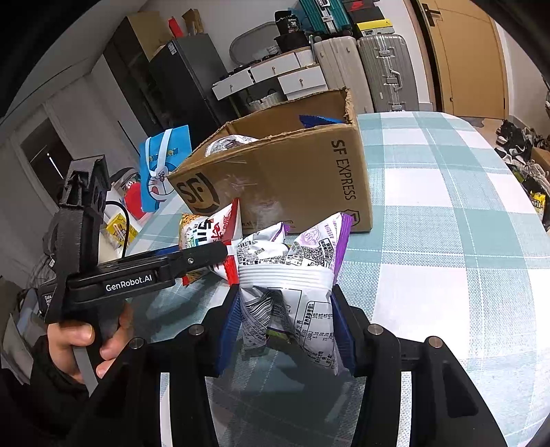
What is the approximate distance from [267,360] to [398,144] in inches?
13.56

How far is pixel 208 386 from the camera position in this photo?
13.8 cm

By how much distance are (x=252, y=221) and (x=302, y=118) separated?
0.134 metres

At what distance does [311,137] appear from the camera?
132 mm

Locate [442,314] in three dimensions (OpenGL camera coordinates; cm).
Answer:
(11.4, -5.5, -11.4)

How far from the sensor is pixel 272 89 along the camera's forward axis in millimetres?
1620

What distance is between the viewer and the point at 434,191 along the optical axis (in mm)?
193

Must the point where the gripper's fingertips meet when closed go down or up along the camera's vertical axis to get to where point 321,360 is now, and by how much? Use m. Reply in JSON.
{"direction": "down", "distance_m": 0.029}

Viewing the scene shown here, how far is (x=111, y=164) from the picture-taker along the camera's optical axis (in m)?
2.321

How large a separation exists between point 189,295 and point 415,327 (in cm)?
22.4

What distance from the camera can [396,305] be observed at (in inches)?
5.34

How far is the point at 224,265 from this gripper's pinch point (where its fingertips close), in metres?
0.077

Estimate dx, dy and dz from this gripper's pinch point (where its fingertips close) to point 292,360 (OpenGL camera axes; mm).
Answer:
(4, -53, -8)

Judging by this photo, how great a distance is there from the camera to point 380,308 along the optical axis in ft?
0.459

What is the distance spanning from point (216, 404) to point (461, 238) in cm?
25.5

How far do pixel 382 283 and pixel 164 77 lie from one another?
2.576 meters

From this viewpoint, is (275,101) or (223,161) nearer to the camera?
(223,161)

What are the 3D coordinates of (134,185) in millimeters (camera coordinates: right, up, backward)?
(-642, 228, -714)

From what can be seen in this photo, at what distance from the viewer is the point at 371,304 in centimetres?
14.4

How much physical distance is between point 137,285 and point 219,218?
9.9cm

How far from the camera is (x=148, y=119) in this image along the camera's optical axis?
6.756ft

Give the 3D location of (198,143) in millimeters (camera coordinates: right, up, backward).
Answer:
(-1019, 1108, -2153)

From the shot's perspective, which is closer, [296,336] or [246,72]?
[296,336]

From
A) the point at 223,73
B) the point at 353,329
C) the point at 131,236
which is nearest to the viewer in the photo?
the point at 353,329

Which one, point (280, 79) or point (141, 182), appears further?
point (280, 79)

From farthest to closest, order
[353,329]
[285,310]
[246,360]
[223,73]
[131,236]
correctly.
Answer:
[223,73] > [131,236] > [246,360] > [285,310] > [353,329]

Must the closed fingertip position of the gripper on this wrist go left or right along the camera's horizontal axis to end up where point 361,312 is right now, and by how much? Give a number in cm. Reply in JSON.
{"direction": "right", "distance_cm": 3.4}
